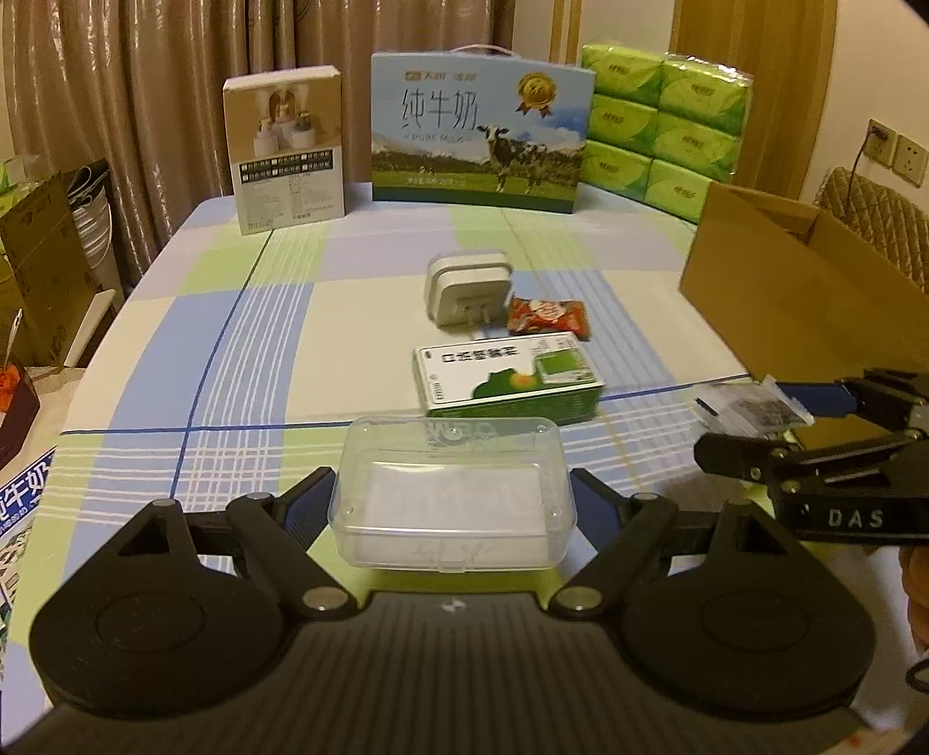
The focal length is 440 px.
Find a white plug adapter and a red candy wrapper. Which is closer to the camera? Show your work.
White plug adapter: at (465, 284), depth ≈ 30.4 cm
Red candy wrapper: at (530, 315), depth ≈ 34.2 cm
Comparison: 30.4 < 34.2
Closer to the camera: white plug adapter
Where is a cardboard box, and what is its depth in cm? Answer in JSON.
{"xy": [801, 299], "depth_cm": 25.2}
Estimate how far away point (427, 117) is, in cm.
46.0
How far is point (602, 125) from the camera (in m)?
0.57
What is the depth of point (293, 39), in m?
0.94
